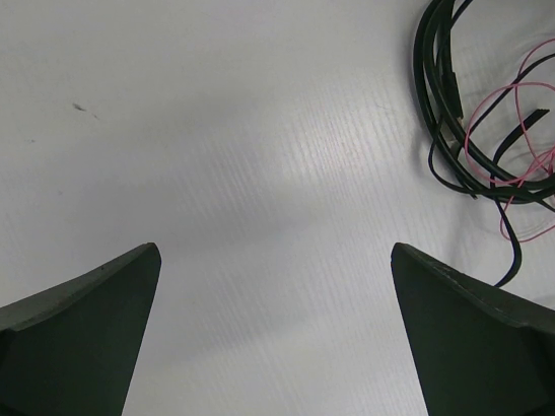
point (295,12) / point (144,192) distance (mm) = 136
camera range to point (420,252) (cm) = 13.0
